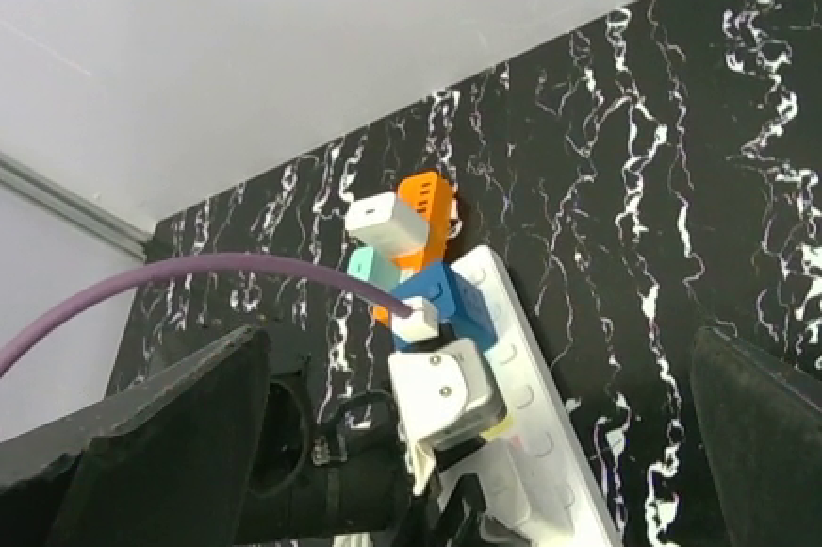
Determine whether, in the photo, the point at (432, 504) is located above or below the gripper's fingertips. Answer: below
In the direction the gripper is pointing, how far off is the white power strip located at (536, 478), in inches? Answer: ~4.7 in
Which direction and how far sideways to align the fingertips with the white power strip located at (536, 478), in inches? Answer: 1.4 in to the right
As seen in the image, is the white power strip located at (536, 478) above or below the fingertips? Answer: below
